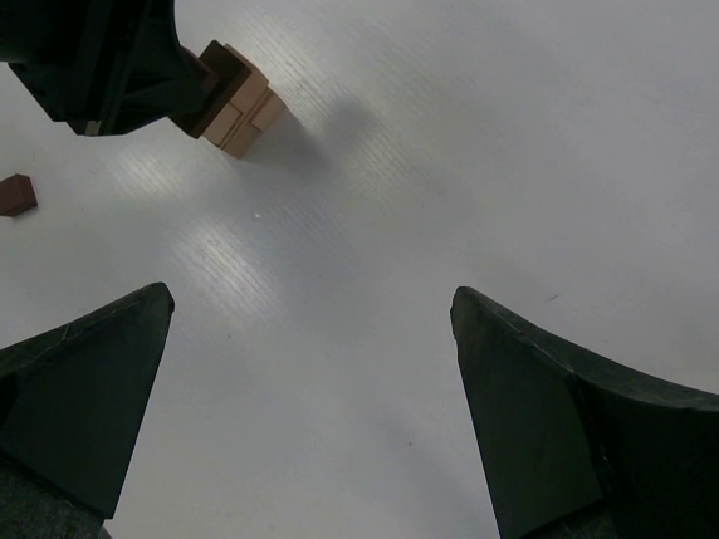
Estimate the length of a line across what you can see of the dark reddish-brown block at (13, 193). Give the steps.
Physical size ≈ 3.4 cm
Edge pixels: (8, 178), (20, 214)
Size in pixels = √((20 - 8)² + (214 - 178)²) = 38 px
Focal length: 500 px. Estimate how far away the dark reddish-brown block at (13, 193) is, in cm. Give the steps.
Distance from the camera = focal length × physical size / size in pixels = 500 × 3.4 / 38 = 44.7 cm
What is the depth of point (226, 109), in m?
0.34
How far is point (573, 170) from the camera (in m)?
0.36
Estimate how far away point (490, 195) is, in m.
0.37
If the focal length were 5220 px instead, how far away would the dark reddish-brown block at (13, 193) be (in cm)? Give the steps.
Distance from the camera = focal length × physical size / size in pixels = 5220 × 3.4 / 38 = 467.1 cm
